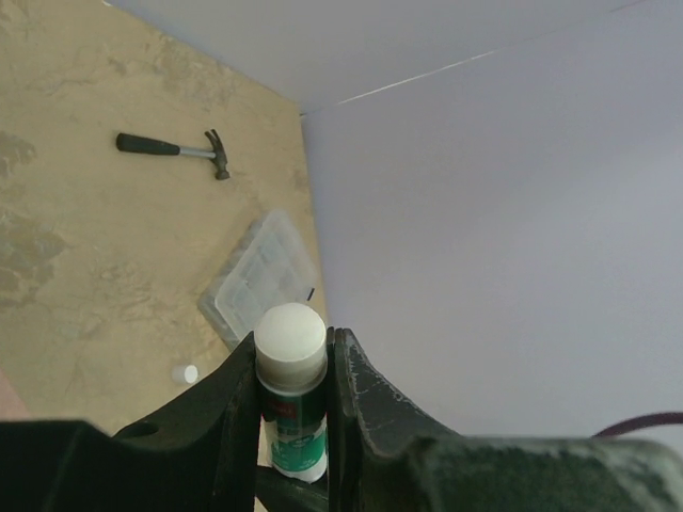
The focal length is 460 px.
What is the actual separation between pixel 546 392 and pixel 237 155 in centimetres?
59.2

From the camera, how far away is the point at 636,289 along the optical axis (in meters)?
0.664

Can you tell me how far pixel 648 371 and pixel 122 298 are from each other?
2.286ft

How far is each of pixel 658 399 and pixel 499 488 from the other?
30.64 inches

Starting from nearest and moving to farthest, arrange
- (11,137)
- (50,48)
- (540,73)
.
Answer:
(11,137), (50,48), (540,73)

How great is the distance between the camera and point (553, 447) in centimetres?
3.4

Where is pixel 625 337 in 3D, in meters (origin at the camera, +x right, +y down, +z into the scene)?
(0.411, 0.118, 0.668)

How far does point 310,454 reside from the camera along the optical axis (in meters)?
0.143

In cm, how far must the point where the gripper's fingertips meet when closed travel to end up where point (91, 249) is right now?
36.4

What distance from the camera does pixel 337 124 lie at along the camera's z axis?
34.66 inches

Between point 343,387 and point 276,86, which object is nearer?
point 343,387

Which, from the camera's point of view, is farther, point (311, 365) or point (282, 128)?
point (282, 128)

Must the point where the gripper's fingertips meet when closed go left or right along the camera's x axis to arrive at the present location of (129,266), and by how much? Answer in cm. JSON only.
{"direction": "left", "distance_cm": 20.7}

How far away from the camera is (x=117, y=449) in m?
0.035

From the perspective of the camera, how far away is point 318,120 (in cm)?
89.7

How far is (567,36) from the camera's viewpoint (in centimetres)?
71.1

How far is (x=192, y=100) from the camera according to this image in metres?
0.590

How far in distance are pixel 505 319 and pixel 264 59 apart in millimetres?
551

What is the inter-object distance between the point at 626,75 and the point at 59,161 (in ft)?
2.442

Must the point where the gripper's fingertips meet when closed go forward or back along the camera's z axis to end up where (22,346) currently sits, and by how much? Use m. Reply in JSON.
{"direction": "forward", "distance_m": 0.213}

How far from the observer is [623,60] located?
2.218 ft

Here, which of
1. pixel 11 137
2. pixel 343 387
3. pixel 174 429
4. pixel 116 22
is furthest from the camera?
pixel 116 22

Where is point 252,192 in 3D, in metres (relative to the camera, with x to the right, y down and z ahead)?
(-0.134, -0.095, 0.684)

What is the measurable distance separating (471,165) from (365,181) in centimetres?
19.0

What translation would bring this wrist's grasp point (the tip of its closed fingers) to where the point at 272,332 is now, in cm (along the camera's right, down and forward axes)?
(-0.5, -0.7, -3.7)

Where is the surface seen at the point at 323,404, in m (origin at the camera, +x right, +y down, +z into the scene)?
(-0.005, 0.040, 0.124)
